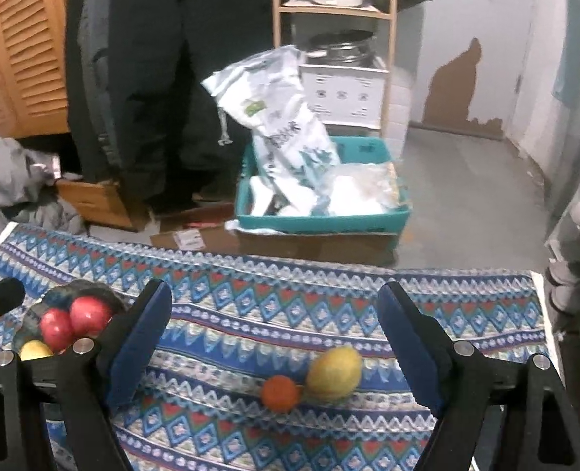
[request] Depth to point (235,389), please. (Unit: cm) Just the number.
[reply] 35.1
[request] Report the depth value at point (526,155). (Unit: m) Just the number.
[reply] 1.315
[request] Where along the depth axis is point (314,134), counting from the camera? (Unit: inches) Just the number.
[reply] 26.7
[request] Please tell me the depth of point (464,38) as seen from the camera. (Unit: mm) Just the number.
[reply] 1117
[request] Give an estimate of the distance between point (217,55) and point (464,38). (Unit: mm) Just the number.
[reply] 1348
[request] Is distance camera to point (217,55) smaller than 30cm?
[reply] No
